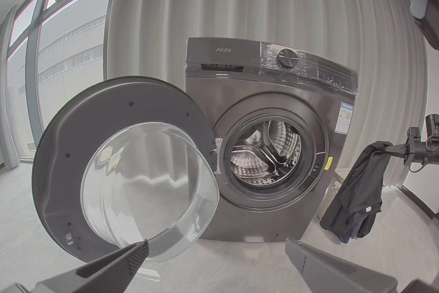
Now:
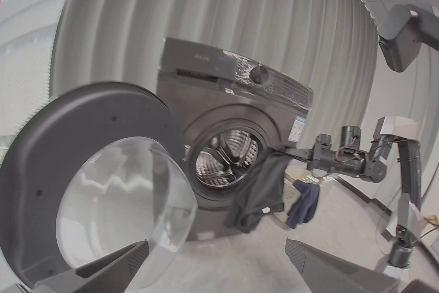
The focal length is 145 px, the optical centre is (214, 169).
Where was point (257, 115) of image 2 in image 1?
[293, 103]
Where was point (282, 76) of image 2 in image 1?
[315, 57]
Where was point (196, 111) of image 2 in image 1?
[225, 103]
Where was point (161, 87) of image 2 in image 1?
[189, 83]
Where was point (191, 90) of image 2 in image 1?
[218, 83]
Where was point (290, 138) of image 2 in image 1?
[337, 130]
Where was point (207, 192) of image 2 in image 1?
[245, 190]
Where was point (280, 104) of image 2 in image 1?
[319, 89]
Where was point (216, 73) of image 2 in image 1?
[240, 63]
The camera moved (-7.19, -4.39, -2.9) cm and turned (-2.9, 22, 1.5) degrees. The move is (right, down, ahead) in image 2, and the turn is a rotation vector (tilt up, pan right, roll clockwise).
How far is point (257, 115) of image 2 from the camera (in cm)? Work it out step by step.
Match in image 1: (293, 103)
Lens distortion: too large to triangulate
Estimated depth ≈ 47.8 cm
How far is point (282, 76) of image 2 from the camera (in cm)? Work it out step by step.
Match in image 1: (315, 57)
Lens distortion: too large to triangulate
Estimated depth ≈ 42.0 cm
